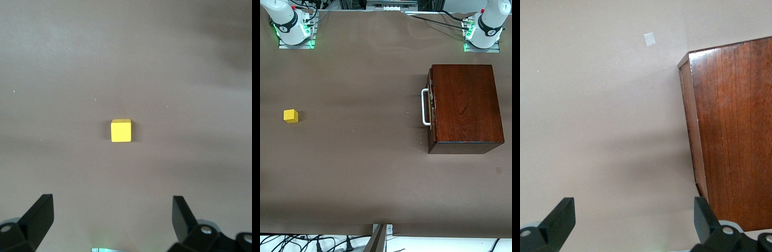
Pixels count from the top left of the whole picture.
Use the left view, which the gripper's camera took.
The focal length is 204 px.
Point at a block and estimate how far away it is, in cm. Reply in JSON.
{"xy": [121, 130], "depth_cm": 50.8}
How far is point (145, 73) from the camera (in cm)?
52.1
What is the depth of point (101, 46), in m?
0.510
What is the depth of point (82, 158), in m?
0.583
